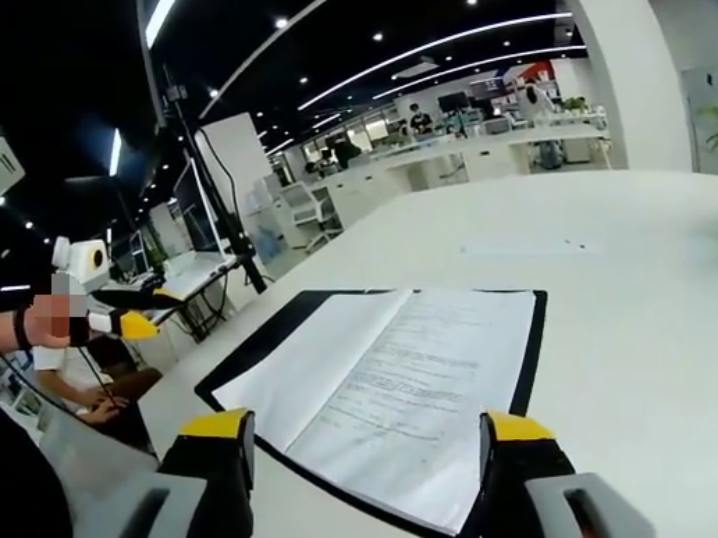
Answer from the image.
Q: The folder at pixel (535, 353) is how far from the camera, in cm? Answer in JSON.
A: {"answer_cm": 25.5}
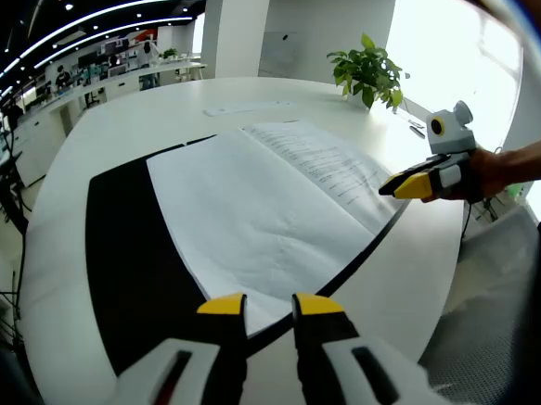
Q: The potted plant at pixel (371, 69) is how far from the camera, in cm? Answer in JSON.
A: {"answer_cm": 62.9}
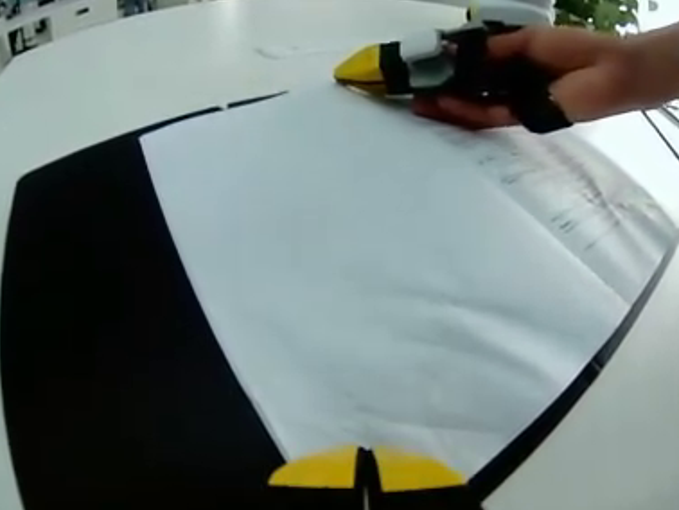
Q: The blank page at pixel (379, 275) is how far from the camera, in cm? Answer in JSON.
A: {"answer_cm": 17.3}
